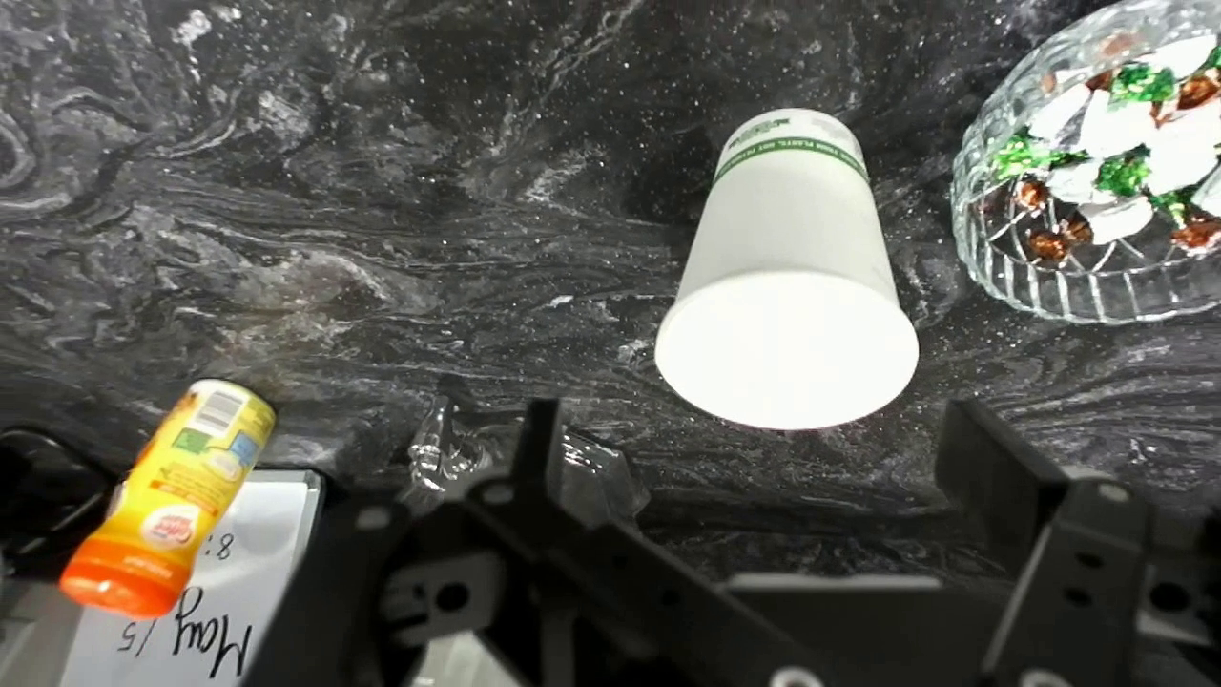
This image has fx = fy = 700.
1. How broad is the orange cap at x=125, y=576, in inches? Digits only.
1.9
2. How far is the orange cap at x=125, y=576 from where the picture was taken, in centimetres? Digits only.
48.7
